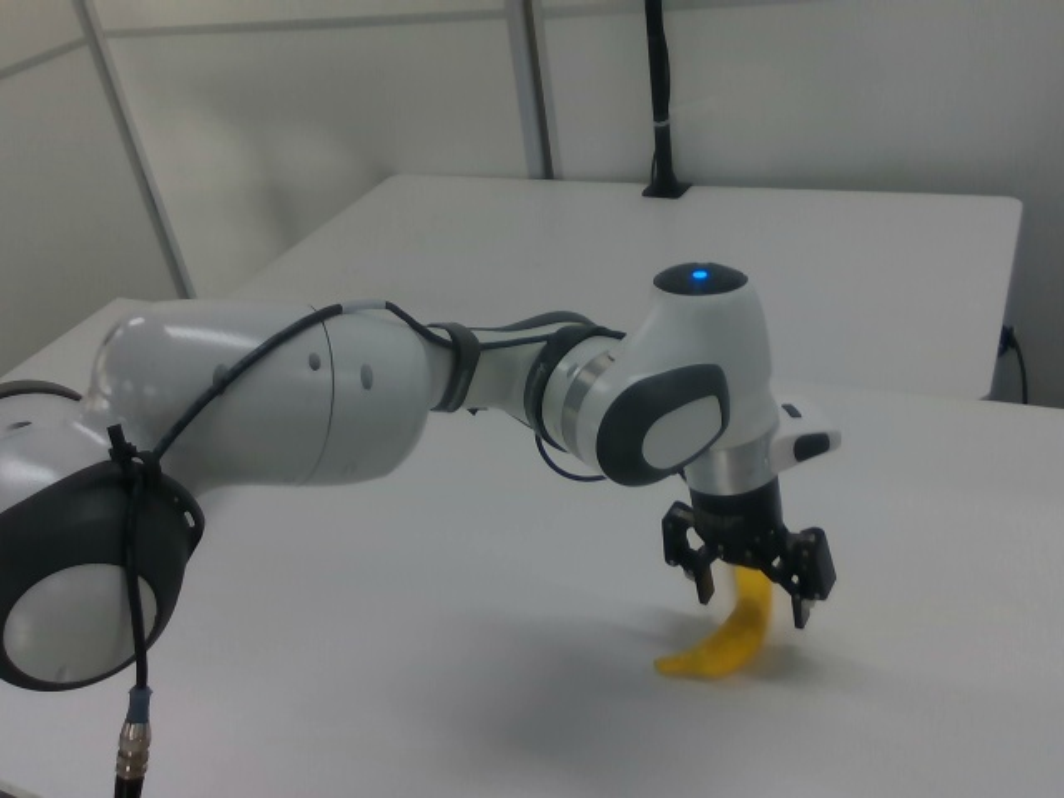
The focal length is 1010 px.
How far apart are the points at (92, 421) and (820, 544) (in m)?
0.575
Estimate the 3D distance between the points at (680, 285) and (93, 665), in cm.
45.0
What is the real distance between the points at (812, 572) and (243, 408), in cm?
51.2
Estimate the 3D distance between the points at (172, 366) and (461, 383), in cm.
26.4
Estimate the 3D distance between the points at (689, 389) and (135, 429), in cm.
36.8
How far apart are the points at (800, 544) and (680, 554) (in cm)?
12.5
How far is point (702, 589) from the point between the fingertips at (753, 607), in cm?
4.9
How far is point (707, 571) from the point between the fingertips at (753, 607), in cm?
5.3
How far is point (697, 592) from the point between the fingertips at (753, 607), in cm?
5.3
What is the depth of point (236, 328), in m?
0.544
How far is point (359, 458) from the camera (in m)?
0.581
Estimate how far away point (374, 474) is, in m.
0.604
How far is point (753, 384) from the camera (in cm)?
75.3
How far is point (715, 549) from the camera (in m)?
0.876
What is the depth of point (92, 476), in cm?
49.0
